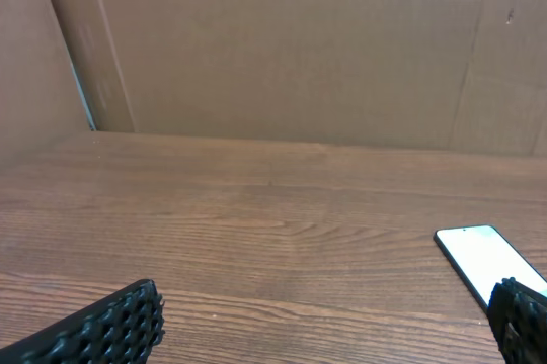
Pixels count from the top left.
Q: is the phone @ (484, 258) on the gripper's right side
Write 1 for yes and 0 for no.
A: 1
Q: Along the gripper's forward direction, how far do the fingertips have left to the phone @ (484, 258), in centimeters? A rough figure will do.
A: 20 cm
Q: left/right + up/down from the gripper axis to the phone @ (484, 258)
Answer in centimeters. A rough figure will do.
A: 17 cm to the right; 15 cm down
